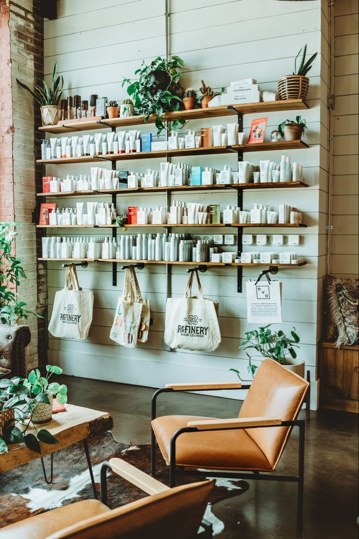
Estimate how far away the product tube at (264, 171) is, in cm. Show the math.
Edges: (264, 160), (264, 182)
Real span across the view ~ 17.6 cm
Apparent span = 182 - 160 = 22 px
Focal length ~ 500 px
Depth = focal length * real span / apparent span = 500 * 17.6 / 22 = 400.0 cm
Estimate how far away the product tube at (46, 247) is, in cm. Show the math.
Edges: (46, 237), (46, 258)
Real span across the view ~ 20.9 cm
Apparent span = 258 - 237 = 21 px
Depth = focal length * real span / apparent span = 500 * 20.9 / 21 = 497.6 cm
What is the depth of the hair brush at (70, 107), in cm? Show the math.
Edges: (69, 95), (69, 119)
Real span across the view ~ 23.3 cm
Apparent span = 119 - 95 = 24 px
Depth = focal length * real span / apparent span = 500 * 23.3 / 24 = 485.4 cm
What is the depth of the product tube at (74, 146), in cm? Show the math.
Edges: (74, 136), (74, 157)
Real span across the view ~ 20.2 cm
Apparent span = 157 - 136 = 21 px
Depth = focal length * real span / apparent span = 500 * 20.2 / 21 = 481.0 cm
